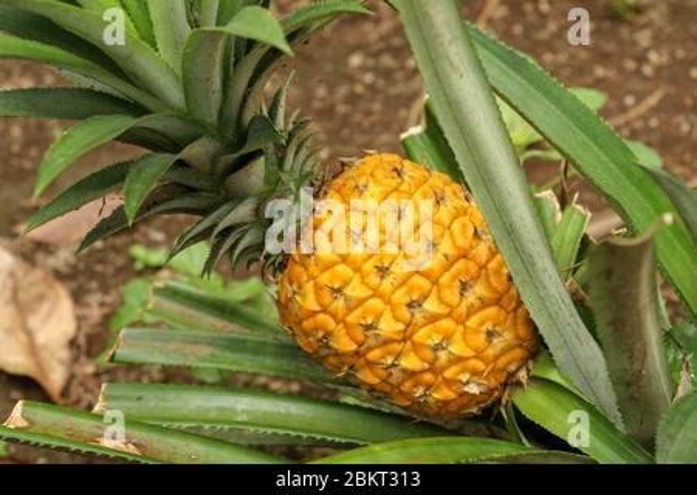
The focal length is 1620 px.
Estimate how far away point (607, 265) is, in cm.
79.1
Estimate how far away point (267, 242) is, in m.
0.93
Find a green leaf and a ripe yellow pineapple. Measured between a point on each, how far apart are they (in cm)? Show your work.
Green leaf: at (257, 412), depth ≈ 97.5 cm
Ripe yellow pineapple: at (412, 310), depth ≈ 90.3 cm
Offset in the image plane ≈ 11.1 cm
Depth offset = 97.5 - 90.3 = 7.2 cm
Distance = √(offset in the image plane² + depth offset²) = √(11.1² + 7.2²) = 13.2 cm
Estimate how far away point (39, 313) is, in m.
1.37
